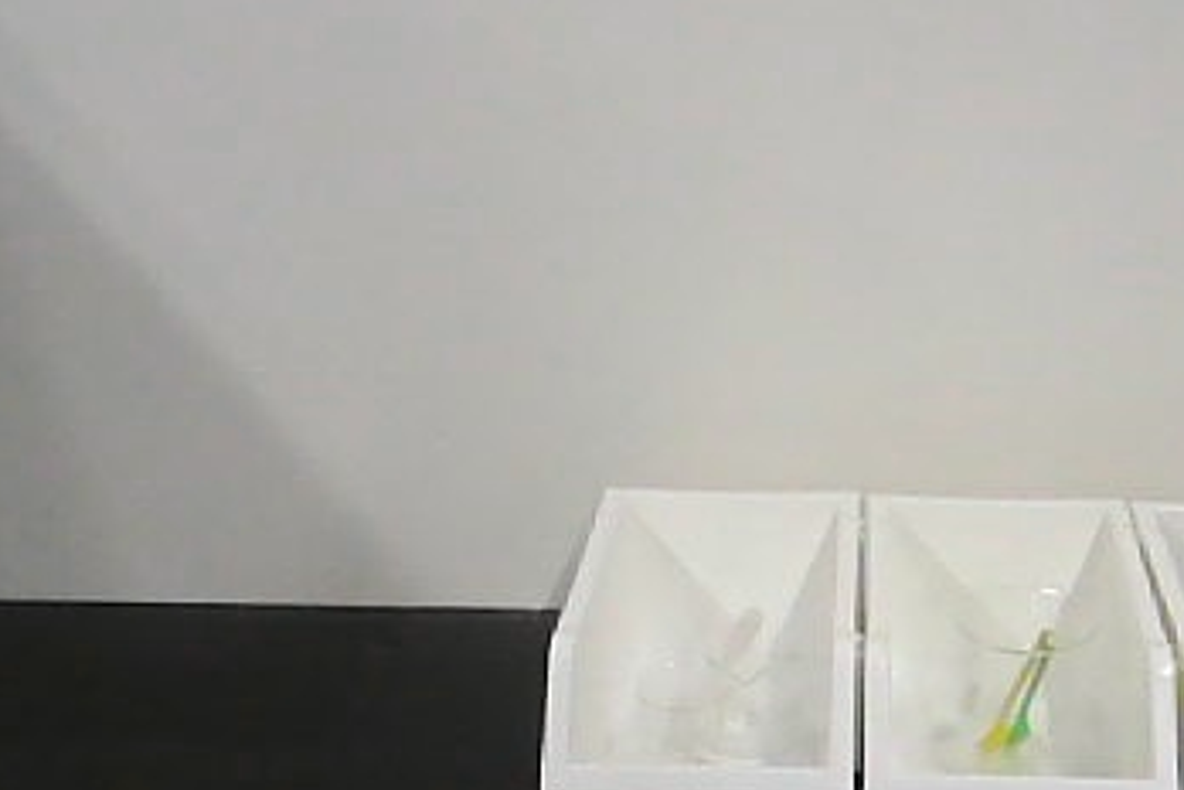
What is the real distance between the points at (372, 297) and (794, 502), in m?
0.29
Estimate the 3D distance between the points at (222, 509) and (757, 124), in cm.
43.7
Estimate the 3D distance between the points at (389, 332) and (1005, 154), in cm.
39.4
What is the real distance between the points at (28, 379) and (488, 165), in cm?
34.1
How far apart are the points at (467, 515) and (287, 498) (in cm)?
11.9
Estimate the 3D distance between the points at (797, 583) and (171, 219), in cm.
44.4
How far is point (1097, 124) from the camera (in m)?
0.98
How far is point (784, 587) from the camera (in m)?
1.03
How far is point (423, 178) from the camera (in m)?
1.00
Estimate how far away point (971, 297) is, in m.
1.02
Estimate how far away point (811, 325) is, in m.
1.04
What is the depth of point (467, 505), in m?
1.08
